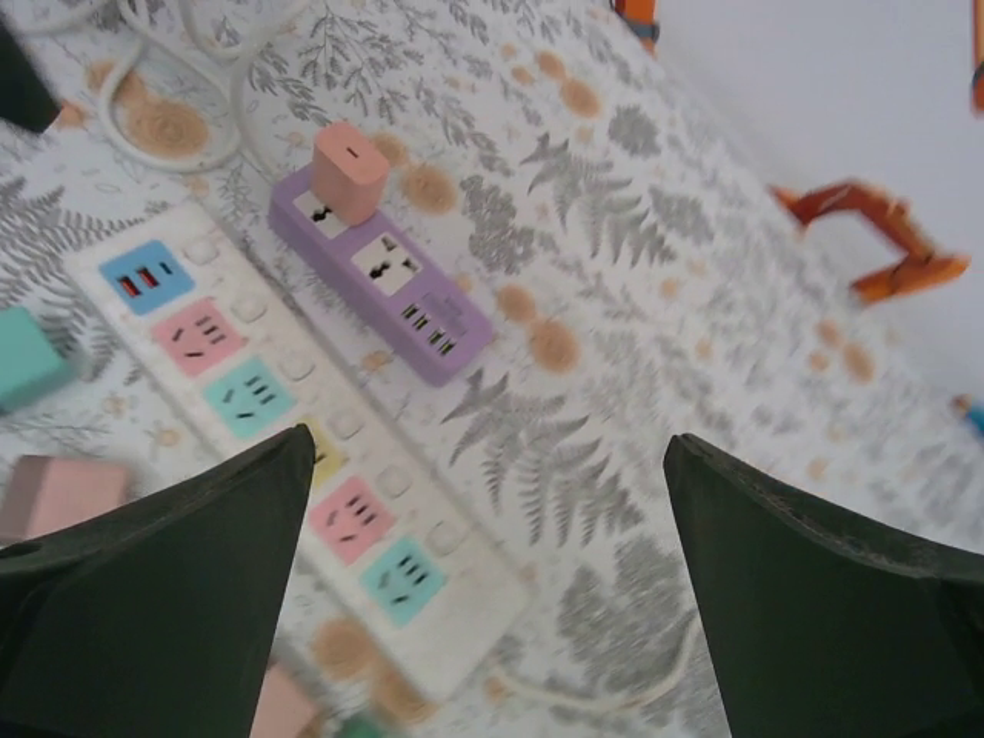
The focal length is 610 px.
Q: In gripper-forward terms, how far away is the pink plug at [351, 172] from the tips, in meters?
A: About 0.219 meters, forward only.
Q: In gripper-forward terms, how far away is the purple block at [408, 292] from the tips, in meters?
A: About 0.196 meters, forward only.
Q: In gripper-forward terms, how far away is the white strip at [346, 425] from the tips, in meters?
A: About 0.108 meters, forward only.
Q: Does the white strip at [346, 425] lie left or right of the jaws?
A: Left, judging by the image.
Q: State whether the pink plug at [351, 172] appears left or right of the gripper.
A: Left for the pink plug at [351, 172].
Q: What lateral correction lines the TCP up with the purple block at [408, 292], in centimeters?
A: About 5.3 centimeters left, I think.
